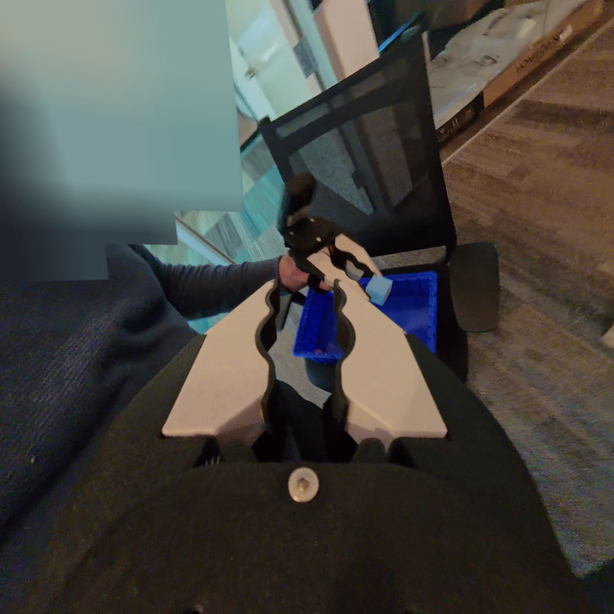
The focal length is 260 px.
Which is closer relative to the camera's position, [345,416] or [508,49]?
[345,416]

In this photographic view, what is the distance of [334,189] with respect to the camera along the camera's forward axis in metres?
0.806

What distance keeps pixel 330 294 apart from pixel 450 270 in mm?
452

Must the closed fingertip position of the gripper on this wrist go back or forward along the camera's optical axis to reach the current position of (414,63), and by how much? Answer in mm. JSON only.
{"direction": "forward", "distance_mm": 391}

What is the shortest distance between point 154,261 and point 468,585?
1.622ft

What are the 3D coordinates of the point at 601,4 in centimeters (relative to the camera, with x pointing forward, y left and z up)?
(145.2, -166.1, 170.3)

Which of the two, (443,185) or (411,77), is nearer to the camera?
(411,77)

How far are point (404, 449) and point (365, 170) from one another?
805 mm

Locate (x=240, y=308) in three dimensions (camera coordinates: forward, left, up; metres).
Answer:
(0.107, 0.028, 0.000)

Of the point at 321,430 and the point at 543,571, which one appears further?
the point at 321,430

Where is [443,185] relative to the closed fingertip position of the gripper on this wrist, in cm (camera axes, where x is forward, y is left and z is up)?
(53.3, -36.3, 30.8)

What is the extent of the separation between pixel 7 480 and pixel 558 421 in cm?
130.3

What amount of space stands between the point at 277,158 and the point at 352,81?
29.6 cm

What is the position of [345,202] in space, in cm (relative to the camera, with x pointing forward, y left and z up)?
(82.2, -12.4, 33.2)

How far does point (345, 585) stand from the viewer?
0.038 metres

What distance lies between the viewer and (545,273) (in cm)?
109.8

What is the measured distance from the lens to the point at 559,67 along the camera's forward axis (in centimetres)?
153.4

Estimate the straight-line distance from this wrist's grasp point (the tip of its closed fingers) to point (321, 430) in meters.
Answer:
0.399

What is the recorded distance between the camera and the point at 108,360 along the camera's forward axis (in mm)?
247

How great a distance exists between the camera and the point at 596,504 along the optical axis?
0.764 m

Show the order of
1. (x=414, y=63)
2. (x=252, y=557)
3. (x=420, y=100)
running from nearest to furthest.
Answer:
(x=252, y=557), (x=414, y=63), (x=420, y=100)

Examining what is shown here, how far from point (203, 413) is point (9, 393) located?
22.9 cm

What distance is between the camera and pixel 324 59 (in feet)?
3.460

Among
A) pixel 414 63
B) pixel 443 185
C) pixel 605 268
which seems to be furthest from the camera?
pixel 605 268

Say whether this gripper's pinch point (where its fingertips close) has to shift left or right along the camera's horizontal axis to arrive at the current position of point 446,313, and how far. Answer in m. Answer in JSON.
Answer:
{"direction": "right", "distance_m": 0.403}

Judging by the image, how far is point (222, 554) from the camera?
41mm

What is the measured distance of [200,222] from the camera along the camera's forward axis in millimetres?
3389
